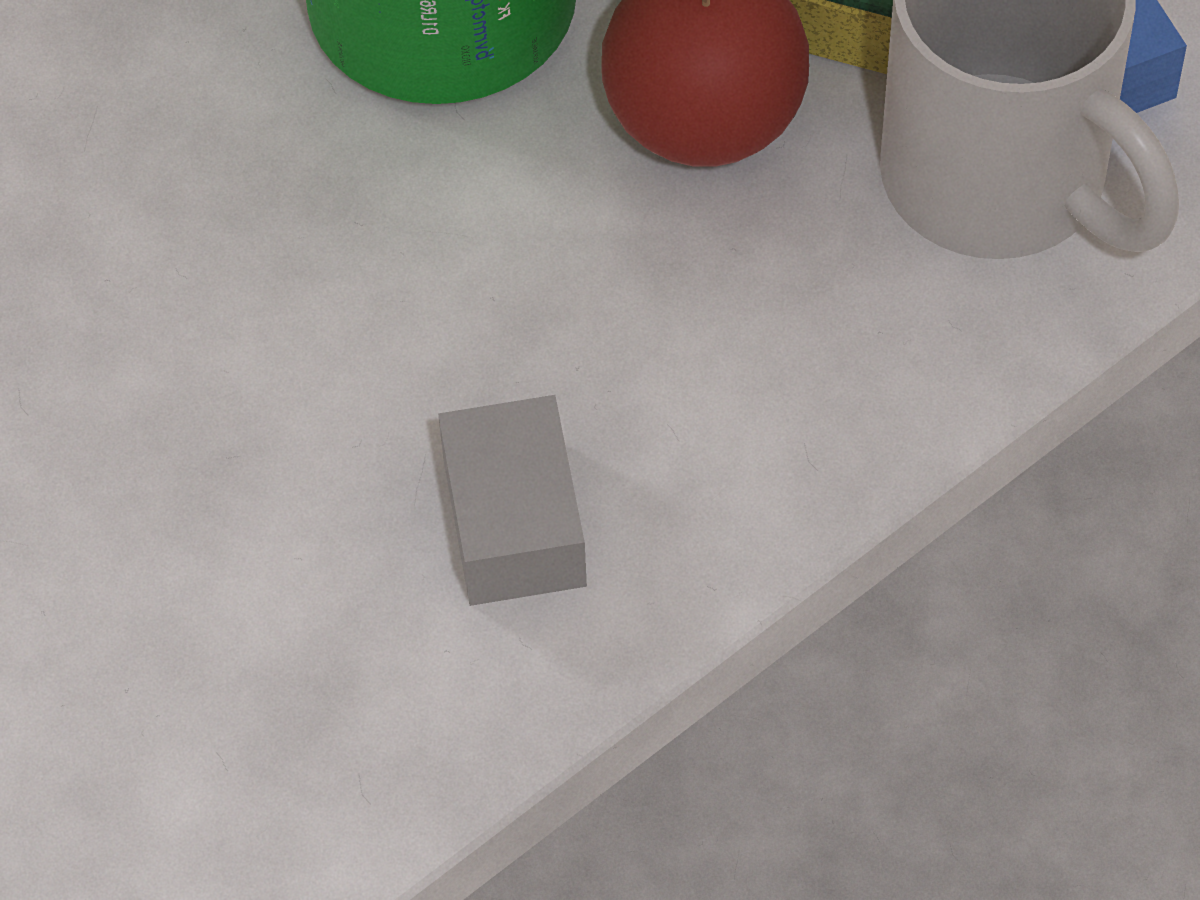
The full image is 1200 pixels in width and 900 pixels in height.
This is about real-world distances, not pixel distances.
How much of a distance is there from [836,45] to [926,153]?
77mm

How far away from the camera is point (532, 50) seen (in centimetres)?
113.0

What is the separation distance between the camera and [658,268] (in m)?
1.11

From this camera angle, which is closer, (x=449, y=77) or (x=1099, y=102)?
(x=1099, y=102)

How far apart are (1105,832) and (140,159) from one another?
0.91 metres

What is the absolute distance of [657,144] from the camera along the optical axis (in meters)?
1.10

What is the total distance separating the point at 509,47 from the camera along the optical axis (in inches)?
44.10

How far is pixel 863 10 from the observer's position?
112.0 centimetres

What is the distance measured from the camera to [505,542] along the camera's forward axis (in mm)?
1030

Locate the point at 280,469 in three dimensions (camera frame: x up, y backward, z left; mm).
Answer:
(-6, -1074, 96)

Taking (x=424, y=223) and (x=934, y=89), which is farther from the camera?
(x=424, y=223)

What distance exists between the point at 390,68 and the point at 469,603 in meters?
0.18

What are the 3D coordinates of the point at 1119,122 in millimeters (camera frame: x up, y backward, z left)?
(95, -1040, -151)

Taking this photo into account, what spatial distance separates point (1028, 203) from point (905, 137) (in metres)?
0.04

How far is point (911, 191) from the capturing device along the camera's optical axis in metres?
1.10

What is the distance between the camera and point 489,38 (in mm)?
1111

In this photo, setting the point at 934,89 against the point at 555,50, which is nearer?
the point at 934,89

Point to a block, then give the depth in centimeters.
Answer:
(513, 500), 103.7 centimeters
